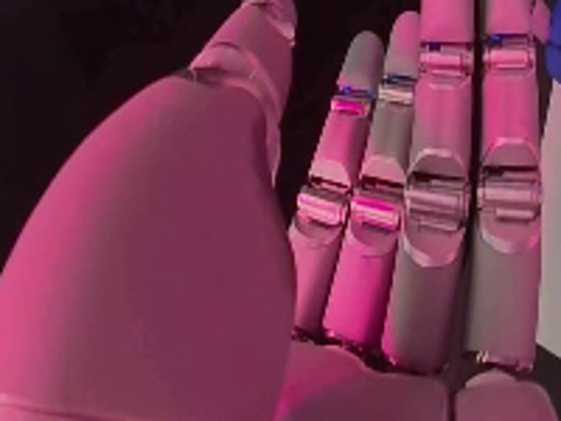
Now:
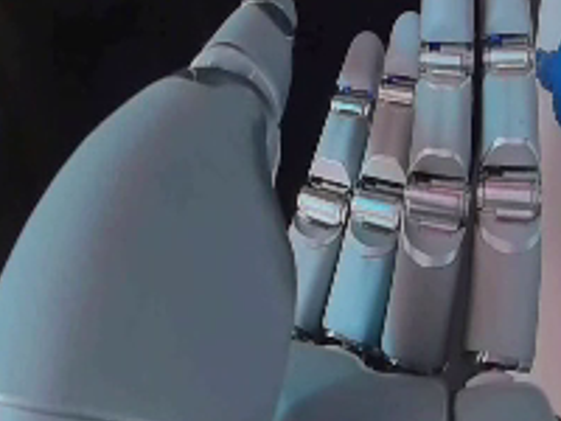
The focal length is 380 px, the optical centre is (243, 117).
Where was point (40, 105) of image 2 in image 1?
[62, 80]
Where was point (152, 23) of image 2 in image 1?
[175, 0]
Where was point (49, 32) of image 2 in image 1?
[71, 8]
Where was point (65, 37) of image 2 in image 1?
[88, 14]
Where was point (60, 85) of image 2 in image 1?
[82, 61]
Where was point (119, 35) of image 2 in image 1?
[142, 11]
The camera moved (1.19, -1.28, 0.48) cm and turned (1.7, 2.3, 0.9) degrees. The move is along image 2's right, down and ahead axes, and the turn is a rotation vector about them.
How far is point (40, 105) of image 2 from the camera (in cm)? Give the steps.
Same point in image 1: (62, 80)
Lens distortion: too large to triangulate
Estimated depth ≈ 67.6 cm
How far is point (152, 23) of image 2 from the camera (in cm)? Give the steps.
Same point in image 1: (175, 0)
Lens distortion: too large to triangulate
Estimated depth ≈ 67.5 cm
